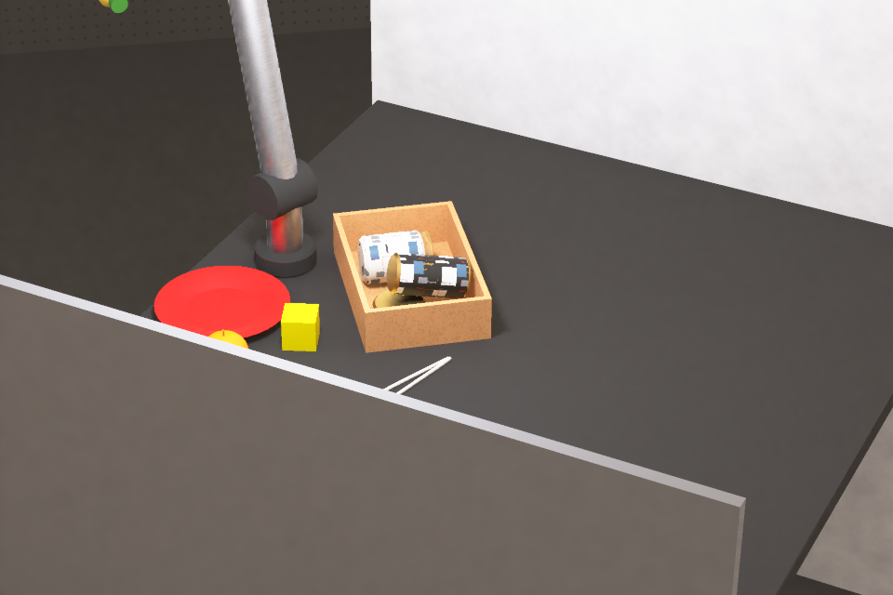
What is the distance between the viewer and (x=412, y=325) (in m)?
3.602

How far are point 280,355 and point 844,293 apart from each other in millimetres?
921

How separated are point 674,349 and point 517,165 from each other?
2.020 feet

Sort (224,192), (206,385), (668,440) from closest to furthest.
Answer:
(206,385), (668,440), (224,192)

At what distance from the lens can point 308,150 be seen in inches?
226.52

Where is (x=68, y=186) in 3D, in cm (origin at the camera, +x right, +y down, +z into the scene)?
(-91.4, -26.9, 560.2)

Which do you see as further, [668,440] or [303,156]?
[303,156]

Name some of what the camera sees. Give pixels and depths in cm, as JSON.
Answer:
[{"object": "jar", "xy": [385, 247], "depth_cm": 372.7}, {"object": "block", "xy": [299, 327], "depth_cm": 359.1}]

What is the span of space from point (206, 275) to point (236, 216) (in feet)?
5.680

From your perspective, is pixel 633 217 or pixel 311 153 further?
pixel 311 153

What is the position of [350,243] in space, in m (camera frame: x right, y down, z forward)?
(-0.160, -0.090, 3.842)

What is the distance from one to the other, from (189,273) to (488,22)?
0.743 meters

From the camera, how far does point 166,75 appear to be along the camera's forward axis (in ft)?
19.940

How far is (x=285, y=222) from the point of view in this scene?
12.313 feet

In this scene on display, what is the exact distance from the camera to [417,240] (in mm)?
3739

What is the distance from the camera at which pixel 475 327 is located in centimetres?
362.9

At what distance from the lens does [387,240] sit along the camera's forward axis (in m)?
3.735

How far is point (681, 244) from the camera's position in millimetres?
3879
